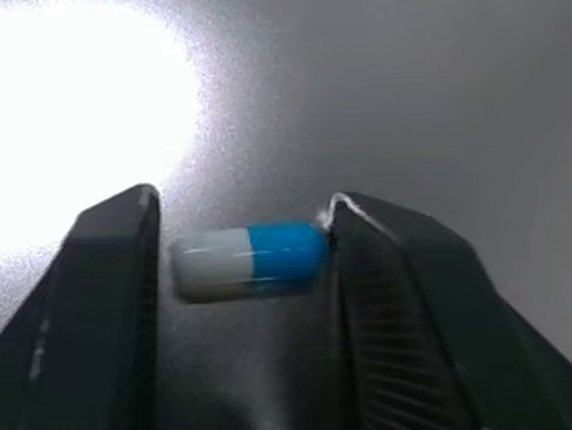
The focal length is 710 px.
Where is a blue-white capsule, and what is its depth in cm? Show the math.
Pixel: (238, 262)
Edges: (175, 271), (327, 248)
Size in the image = √((327 − 175)² + (271 − 248)²) = 154 px
Actual size ≈ 2.2 cm
Depth = focal length × actual size ÷ size in the image = 710 × 2.2 ÷ 154 = 10.1 cm
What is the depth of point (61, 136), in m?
0.11
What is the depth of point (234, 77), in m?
0.11
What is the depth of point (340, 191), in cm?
10.7
